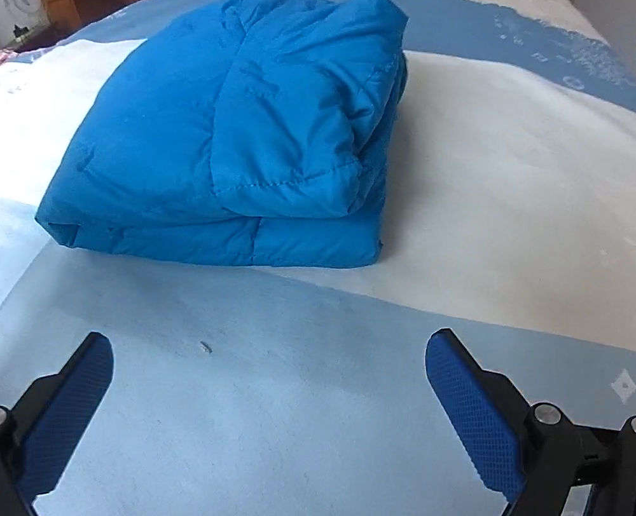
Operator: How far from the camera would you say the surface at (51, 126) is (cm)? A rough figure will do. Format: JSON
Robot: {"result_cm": 38}
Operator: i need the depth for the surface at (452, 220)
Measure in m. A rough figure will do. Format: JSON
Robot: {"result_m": 0.27}
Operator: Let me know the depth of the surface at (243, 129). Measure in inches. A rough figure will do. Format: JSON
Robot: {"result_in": 8}
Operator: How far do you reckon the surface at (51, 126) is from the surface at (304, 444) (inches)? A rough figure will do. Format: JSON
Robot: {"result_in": 18}
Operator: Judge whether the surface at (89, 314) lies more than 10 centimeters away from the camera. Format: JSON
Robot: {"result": true}
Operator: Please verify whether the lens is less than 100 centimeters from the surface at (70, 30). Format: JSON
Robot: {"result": false}
